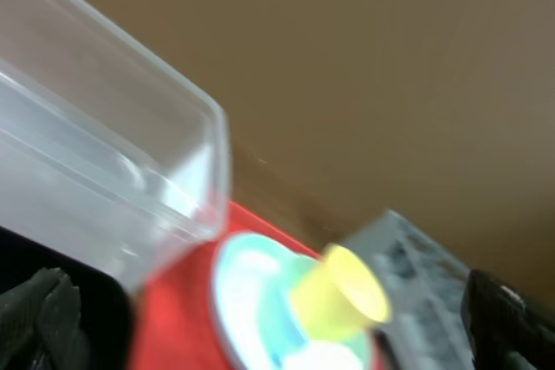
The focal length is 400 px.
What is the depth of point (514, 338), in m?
0.075
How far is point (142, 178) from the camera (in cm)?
38.8
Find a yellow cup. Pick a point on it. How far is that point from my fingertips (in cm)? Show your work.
Where the fingertips would meet: at (265, 290), depth ≈ 9.5 cm
Yellow cup: at (337, 297), depth ≈ 33.0 cm
Forward = object depth - fingertip depth = 33.0 - 9.5 = 23.5 cm
Right of the fingertips ≈ 5.6 cm
Down from the fingertips ≈ 8.9 cm
Distance = sqrt(forward^2 + right^2 + down^2) = sqrt(23.5^2 + 5.6^2 + 8.9^2) = 25.7 cm
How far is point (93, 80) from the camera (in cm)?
35.9
